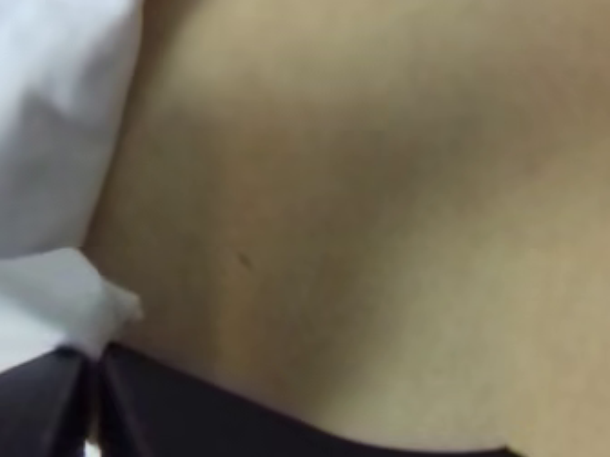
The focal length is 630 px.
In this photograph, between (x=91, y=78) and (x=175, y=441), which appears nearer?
(x=175, y=441)

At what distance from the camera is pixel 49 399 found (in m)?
0.068

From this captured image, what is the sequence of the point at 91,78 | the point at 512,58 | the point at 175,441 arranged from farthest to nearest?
1. the point at 512,58
2. the point at 91,78
3. the point at 175,441

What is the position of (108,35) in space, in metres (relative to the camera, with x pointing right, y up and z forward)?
(-0.044, 0.045, 0.135)

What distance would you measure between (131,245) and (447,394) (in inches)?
3.87

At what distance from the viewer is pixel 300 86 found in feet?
0.507

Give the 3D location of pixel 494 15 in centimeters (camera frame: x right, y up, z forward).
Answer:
(5.4, 5.4, 15.7)

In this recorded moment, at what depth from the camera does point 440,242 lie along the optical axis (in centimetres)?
16.5

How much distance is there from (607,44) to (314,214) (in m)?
0.100

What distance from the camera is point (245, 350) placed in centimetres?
16.5

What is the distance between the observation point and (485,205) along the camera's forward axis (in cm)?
16.4

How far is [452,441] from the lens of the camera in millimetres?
176

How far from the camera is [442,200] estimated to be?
0.163 meters

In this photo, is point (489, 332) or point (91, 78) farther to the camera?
point (489, 332)

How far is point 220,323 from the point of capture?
0.534 feet

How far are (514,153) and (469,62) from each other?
2.7cm

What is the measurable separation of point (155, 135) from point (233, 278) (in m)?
0.042

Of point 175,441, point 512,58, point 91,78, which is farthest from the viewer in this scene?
point 512,58

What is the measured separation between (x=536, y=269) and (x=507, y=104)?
4.5 centimetres

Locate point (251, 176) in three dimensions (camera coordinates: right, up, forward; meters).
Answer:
(-0.013, 0.013, 0.157)

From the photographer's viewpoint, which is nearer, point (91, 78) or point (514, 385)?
point (91, 78)

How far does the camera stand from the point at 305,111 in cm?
15.6

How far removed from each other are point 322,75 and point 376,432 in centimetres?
9.8
